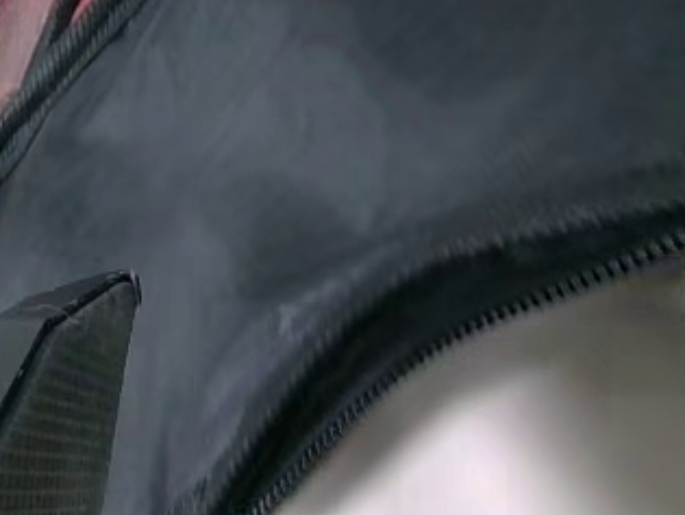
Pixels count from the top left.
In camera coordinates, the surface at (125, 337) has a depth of 0.10 meters.
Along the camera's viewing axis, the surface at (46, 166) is 0.20 meters out.
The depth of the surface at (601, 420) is 0.11 meters.
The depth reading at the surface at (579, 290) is 0.11 meters.
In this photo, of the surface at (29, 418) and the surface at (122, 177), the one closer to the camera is the surface at (29, 418).
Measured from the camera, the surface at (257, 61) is 0.16 meters away.
